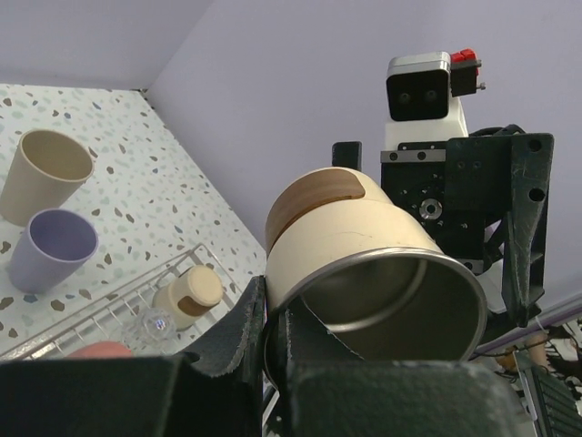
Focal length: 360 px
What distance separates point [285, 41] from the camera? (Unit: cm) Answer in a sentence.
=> Point [285, 41] is at a depth of 81.7 cm.
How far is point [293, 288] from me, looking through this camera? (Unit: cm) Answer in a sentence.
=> The distance between the lens and point [293, 288] is 10.8 cm.
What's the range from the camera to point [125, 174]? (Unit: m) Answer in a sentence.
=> Point [125, 174] lies at roughly 0.712 m from the camera.
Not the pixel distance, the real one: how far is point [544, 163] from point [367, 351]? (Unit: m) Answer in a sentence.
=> Measured in 3D, the distance from point [544, 163] to point [367, 351] is 0.200 m.
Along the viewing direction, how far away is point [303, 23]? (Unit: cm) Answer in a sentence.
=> The depth of point [303, 23] is 79.2 cm.
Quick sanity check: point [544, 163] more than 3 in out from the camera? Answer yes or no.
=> yes
